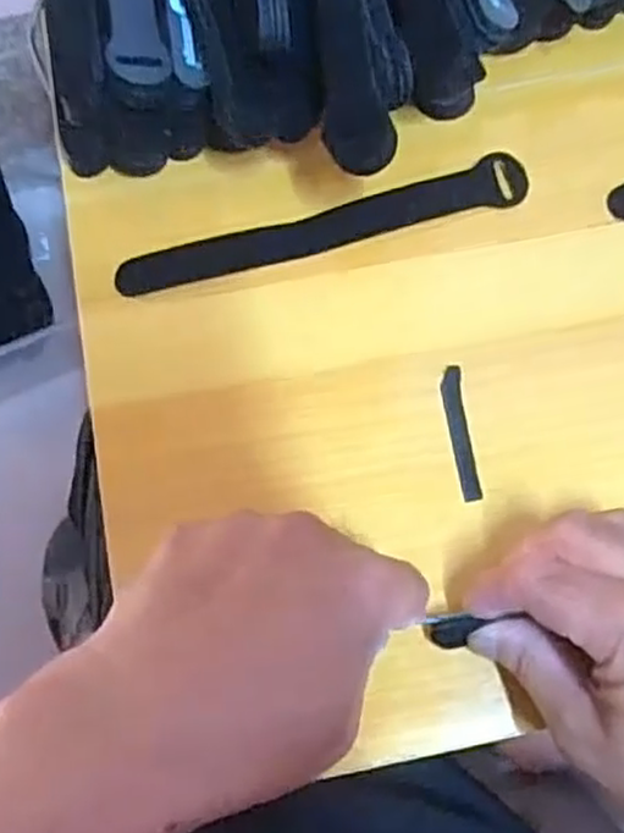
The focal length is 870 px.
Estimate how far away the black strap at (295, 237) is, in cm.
41.4
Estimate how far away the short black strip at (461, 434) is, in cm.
38.4
